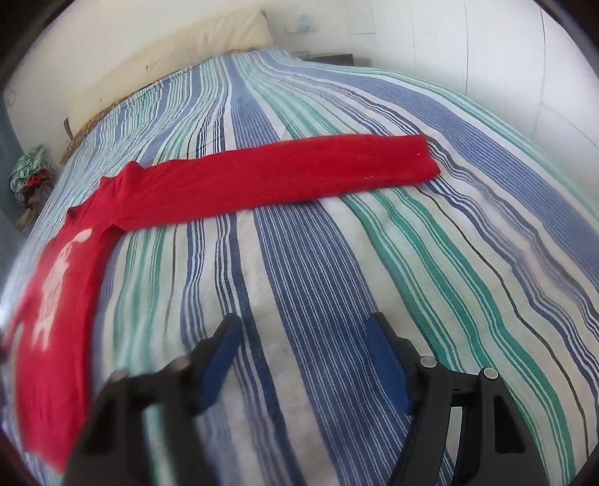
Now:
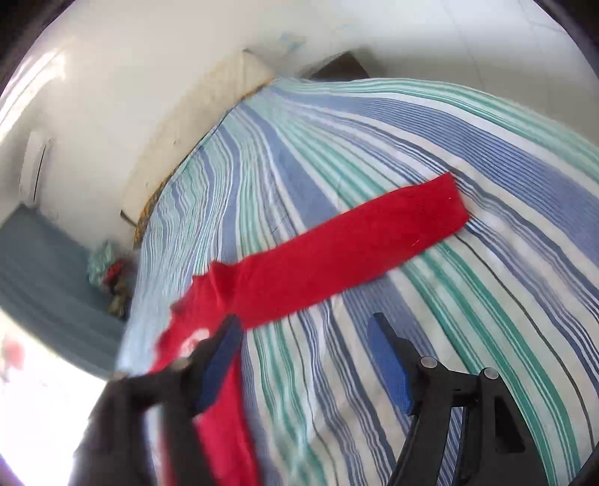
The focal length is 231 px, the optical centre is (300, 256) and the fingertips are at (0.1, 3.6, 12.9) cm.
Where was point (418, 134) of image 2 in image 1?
[397, 104]
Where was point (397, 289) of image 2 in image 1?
[333, 218]
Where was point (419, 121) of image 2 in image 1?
[402, 97]
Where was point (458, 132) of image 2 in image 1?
[441, 114]
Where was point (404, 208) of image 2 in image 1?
[362, 149]
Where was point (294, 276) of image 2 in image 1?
[206, 185]
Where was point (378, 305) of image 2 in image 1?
[302, 230]
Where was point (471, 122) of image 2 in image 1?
[456, 113]
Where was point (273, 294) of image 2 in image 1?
[174, 199]
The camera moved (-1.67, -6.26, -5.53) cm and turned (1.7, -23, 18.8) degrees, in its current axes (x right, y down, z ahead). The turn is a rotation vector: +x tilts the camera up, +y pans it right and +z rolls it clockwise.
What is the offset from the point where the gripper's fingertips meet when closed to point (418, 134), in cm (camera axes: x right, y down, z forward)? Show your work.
Same point in image 1: (397, 104)
Lens distortion: too large to triangulate
Depth: about 21.8 cm
Right of the camera: about 13.9 cm
Down from the camera: about -14.3 cm
From the fingertips = (right, down, depth) - fingertips = (13.9, -14.3, 21.8) - (0.1, 3.6, 12.9) = (13.8, -17.9, 8.9) cm
Between the fingers? no
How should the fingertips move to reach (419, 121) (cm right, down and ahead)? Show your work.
Same point in image 1: (402, 97)
Lens distortion: too large to triangulate
Depth: about 22.3 cm
Right of the camera: about 14.9 cm
Down from the camera: about -16.9 cm
From the fingertips = (right, down, depth) - fingertips = (14.9, -16.9, 22.3) - (0.1, 3.6, 12.9) = (14.8, -20.5, 9.4) cm
Between the fingers? no
